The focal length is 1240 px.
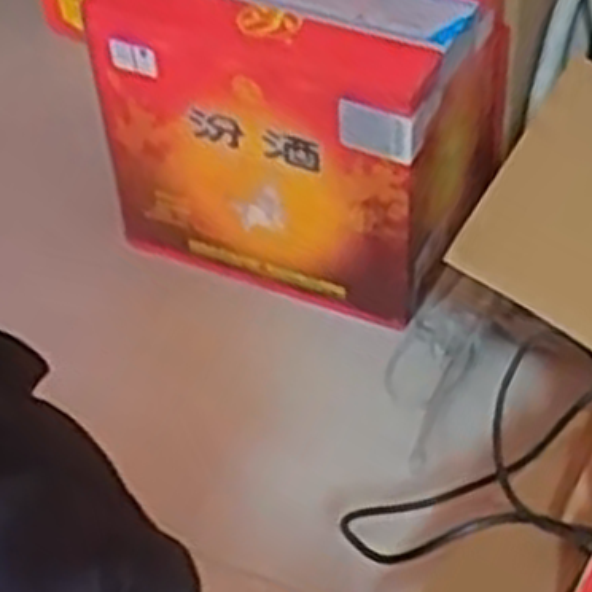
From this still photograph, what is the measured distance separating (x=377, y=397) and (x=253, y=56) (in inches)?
13.12

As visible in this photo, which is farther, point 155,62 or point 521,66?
point 521,66

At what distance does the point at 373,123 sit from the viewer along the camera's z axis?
3.476 feet

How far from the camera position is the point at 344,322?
4.076 ft

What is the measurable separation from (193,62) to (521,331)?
39.3 cm

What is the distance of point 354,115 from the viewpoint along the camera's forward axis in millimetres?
1063

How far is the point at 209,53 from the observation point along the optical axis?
1089mm

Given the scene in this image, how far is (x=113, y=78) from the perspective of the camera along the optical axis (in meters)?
1.16

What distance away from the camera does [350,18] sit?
3.583 ft

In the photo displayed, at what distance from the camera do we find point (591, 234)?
86.0 centimetres

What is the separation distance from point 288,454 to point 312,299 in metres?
0.20

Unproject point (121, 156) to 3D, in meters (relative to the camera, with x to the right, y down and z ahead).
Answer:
(-0.163, -0.132, 1.225)

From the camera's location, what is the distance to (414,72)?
41.78 inches

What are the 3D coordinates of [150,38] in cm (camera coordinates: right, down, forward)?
(-12.4, -22.3, 111.8)

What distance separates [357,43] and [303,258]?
0.24 meters

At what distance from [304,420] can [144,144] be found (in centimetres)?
30.5

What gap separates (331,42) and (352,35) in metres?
0.02

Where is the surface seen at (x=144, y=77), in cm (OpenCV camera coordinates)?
(-13.2, -19.3, 113.9)

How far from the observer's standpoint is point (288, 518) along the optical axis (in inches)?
41.84
